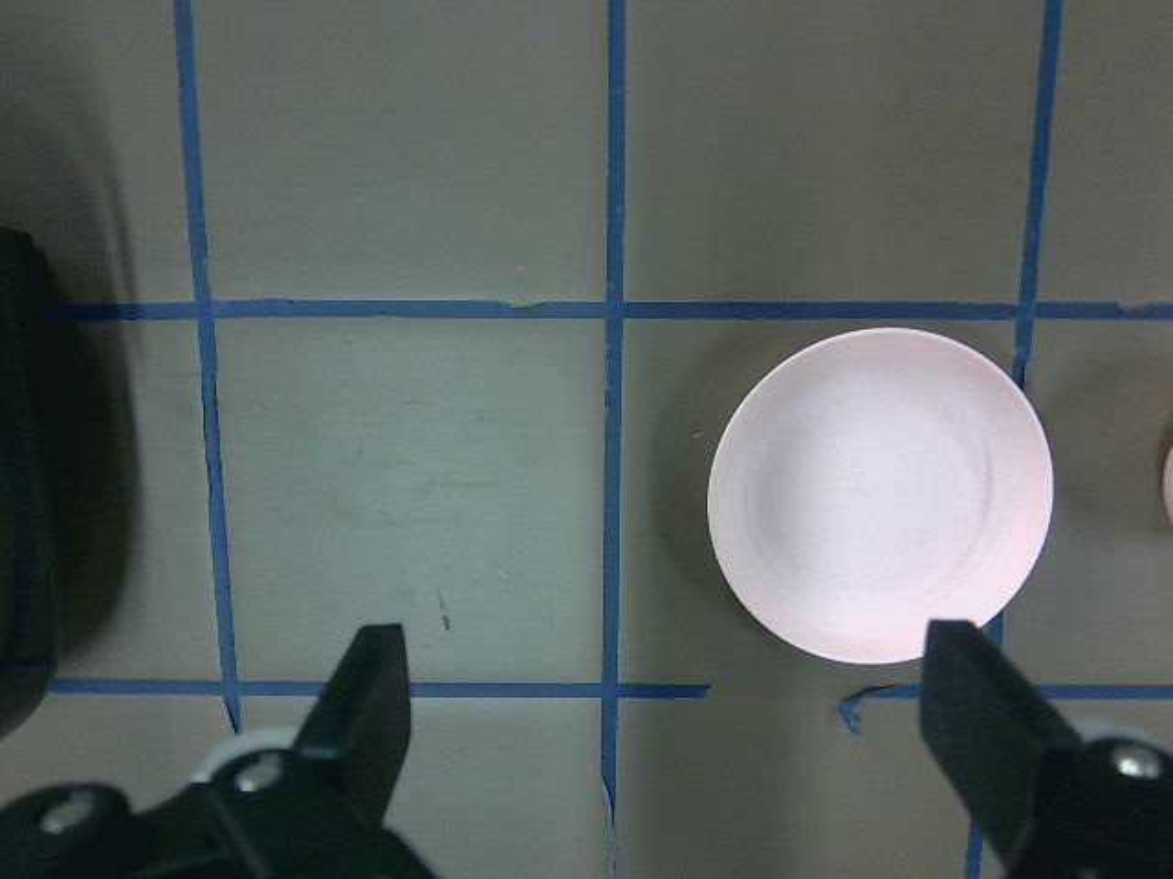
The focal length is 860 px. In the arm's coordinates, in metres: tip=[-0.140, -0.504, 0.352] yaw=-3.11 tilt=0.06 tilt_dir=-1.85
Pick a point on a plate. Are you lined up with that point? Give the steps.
Plate: pixel (882, 484)
Where the gripper would land: (623, 415)
Offset right in the picture: about 0.153 m
Offset up in the picture: about -0.043 m
Picture right, in the arm's axes = (cos(yaw), sin(yaw)) = (cos(-3.11), sin(-3.11)) = (-1.000, -0.032)
Picture up, in the arm's axes = (-sin(yaw), cos(yaw)) = (0.032, -1.000)
Move = offset right * picture right + offset up * picture up = 0.153 * (-1.000, -0.032) + (-0.043) * (0.032, -1.000) = (-0.154, 0.038) m
Goal = tip + move = (-0.140, -0.504) + (-0.154, 0.038) = (-0.294, -0.466) m
Length of the move = sqrt((-0.154)^2 + 0.038^2) = 0.159 m
Lined up (within 0.02 m)? 0.159 >= 0.02, so no
